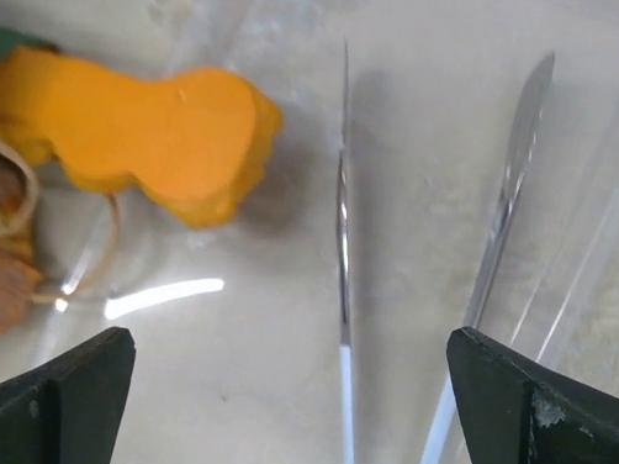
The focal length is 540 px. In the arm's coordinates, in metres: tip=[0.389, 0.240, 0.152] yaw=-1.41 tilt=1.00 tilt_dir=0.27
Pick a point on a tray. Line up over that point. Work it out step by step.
Tray: pixel (257, 400)
Going straight down, the gripper lands at: (337, 337)
Error right in the image: about -0.044 m
Error up in the image: about -0.033 m
Image right, in the arm's axes = (cos(yaw), sin(yaw)) = (cos(-1.41), sin(-1.41)) = (0.160, -0.987)
Image up, in the arm's axes = (-sin(yaw), cos(yaw)) = (0.987, 0.160)
Move = error right * image right + error up * image up = -0.044 * (0.160, -0.987) + (-0.033) * (0.987, 0.160) = (-0.040, 0.038) m
Goal = tip + move = (0.389, 0.240) + (-0.040, 0.038) = (0.349, 0.278) m
Distance to move = sqrt((-0.040)^2 + 0.038^2) = 0.055 m
Lined up already (within 0.02 m)? 0.055 >= 0.02, so no
